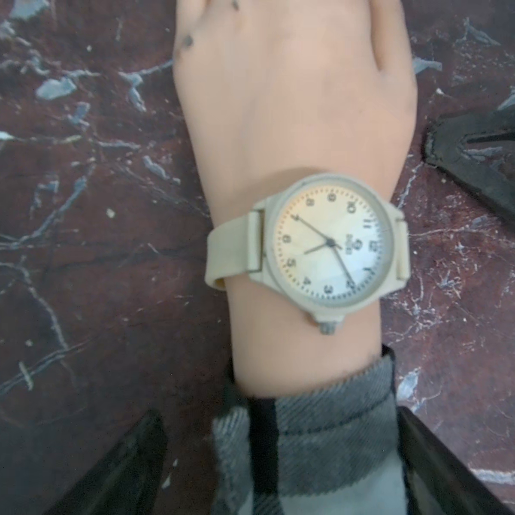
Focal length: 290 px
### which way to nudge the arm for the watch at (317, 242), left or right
For the watch at (317, 242), it's right.

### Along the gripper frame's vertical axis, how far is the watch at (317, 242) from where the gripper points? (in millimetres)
It's 58 mm up.

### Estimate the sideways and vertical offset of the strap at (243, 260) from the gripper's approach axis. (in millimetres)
Go 9 mm left and 51 mm up.

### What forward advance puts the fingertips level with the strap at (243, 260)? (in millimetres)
Close to 8 mm.

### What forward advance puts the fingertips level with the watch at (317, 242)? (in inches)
0.2 in more.

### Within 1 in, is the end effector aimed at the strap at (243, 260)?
No.

